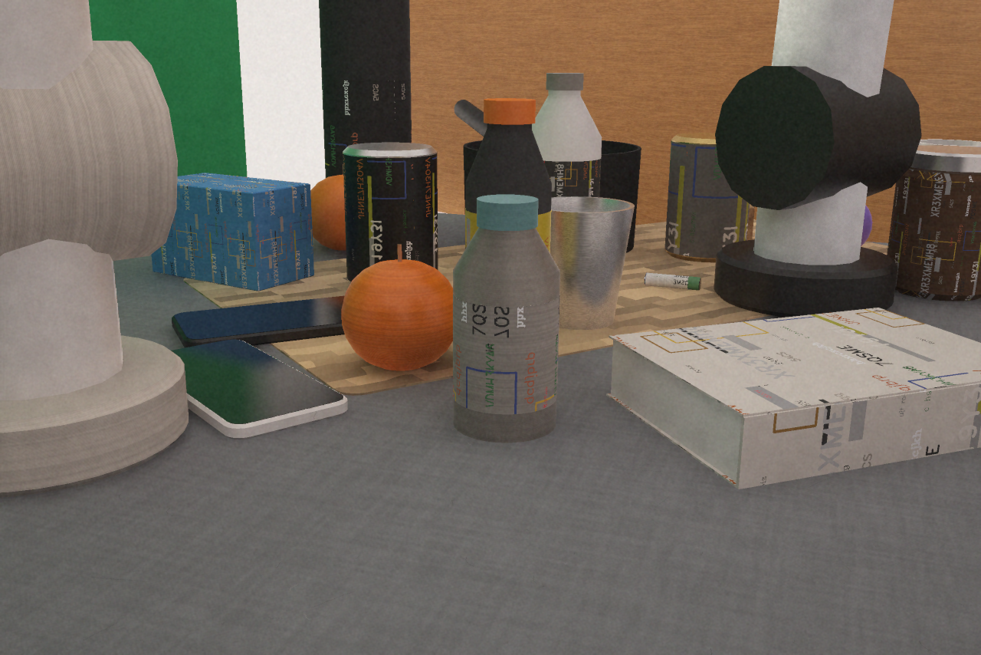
### Length of the straight line joining the phone at pixel (262,322) and the box at pixel (239,232)? Measure in inches. Format: JSON
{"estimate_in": 5.4}

### Would you say the box at pixel (239,232) is behind the phone at pixel (262,322), depth-wise, from the camera's view? Format: JSON
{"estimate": true}

### Calculate the distance from the cup at pixel (589,257) to the spot at (250,492). Measure in inches. Format: JSON
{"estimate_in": 11.9}

### Depth reading at the spot at (978,431)? Measure in inches. Format: JSON
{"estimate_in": 18.7}

